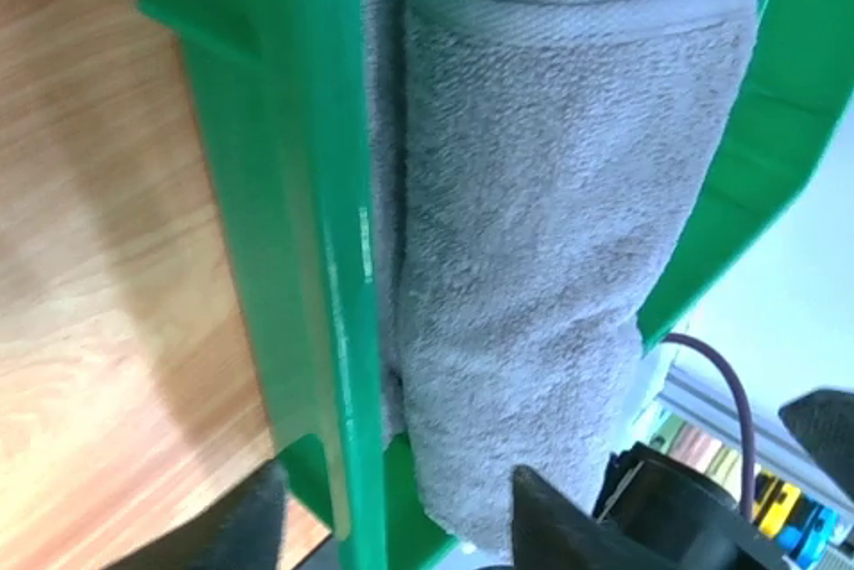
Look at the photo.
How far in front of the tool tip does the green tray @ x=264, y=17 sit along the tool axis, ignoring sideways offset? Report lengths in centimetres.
2.2 cm
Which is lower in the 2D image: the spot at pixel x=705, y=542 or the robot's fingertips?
the spot at pixel x=705, y=542
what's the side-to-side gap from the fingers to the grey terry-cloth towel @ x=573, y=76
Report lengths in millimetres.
right: 32 mm
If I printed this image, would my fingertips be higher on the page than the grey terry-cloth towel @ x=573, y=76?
no
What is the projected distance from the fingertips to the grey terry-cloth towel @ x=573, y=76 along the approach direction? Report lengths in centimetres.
4.3 cm
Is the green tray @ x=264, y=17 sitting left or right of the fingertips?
left
